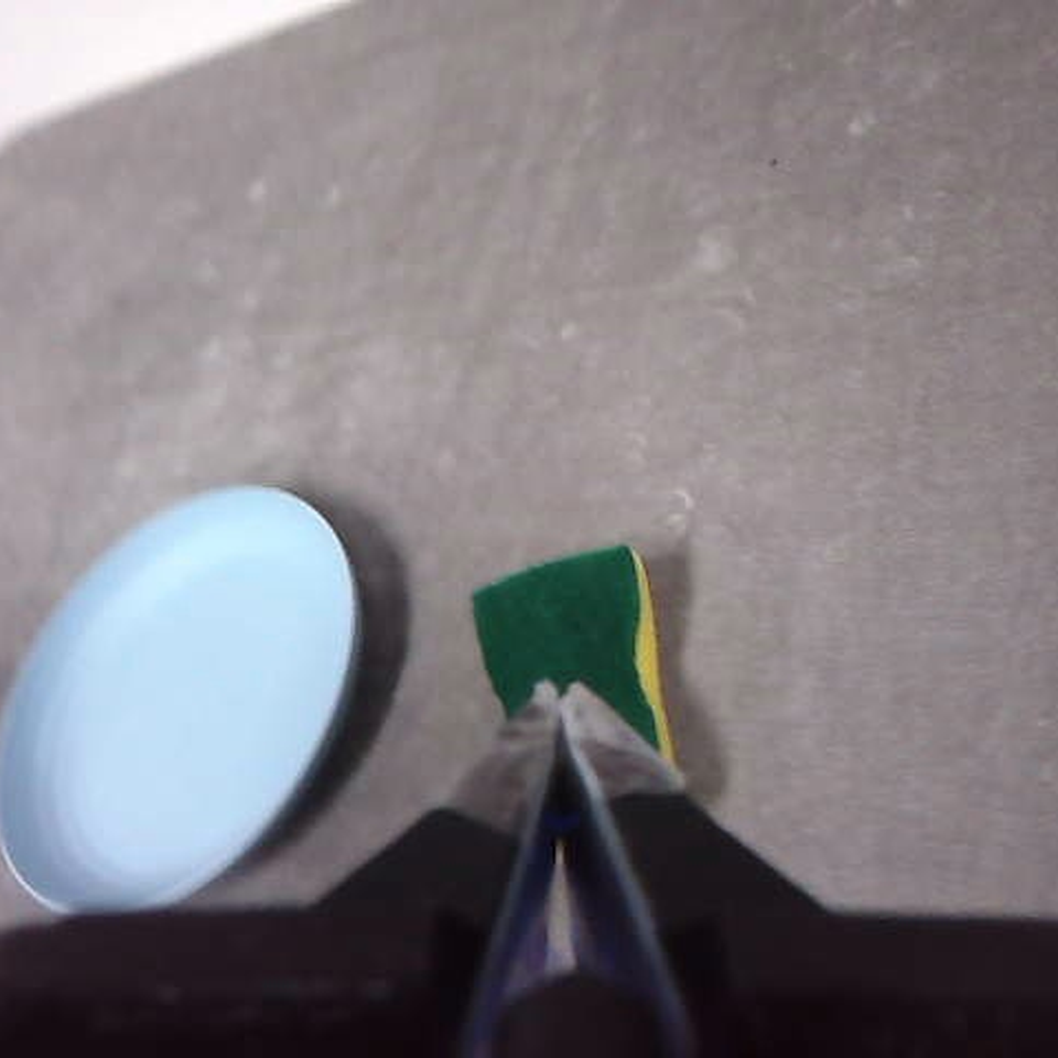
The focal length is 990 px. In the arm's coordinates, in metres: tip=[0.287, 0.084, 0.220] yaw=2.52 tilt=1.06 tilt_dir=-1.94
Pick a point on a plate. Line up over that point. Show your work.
Plate: pixel (175, 691)
Spot straight below the gripper: (849, 1012)
Offset right in the image ≈ -0.289 m
Offset up in the image ≈ 0.157 m
Image right, in the arm's axes = (cos(yaw), sin(yaw)) = (cos(2.52), sin(2.52)) = (-0.813, 0.582)
Image up, in the arm's axes = (-sin(yaw), cos(yaw)) = (-0.582, -0.813)
Move = offset right × image right + offset up × image up = -0.289 × (-0.813, 0.582) + 0.157 × (-0.582, -0.813) = (0.144, -0.296) m
New position = tip + move = (0.287, 0.084) + (0.144, -0.296) = (0.431, -0.212) m
Length of the move = √(0.144² + (-0.296)²) = 0.329 m
Lined up before moving (within 0.02 m)? 0.329 ≥ 0.02, so no
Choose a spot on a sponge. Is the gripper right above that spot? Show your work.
Sponge: pixel (574, 624)
Spot straight below the gripper: (849, 1012)
Offset right in the image ≈ -0.072 m
Offset up in the image ≈ 0.126 m
Image right, in the arm's axes = (cos(yaw), sin(yaw)) = (cos(2.52), sin(2.52)) = (-0.813, 0.582)
Image up, in the arm's axes = (-sin(yaw), cos(yaw)) = (-0.582, -0.813)
Move = offset right × image right + offset up × image up = -0.072 × (-0.813, 0.582) + 0.126 × (-0.582, -0.813) = (-0.015, -0.144) m
New position = tip + move = (0.287, 0.084) + (-0.015, -0.144) = (0.272, -0.060) m
Length of the move = √((-0.015)² + (-0.144)²) = 0.145 m
Lined up (within 0.02 m)? 0.145 ≥ 0.02, so no
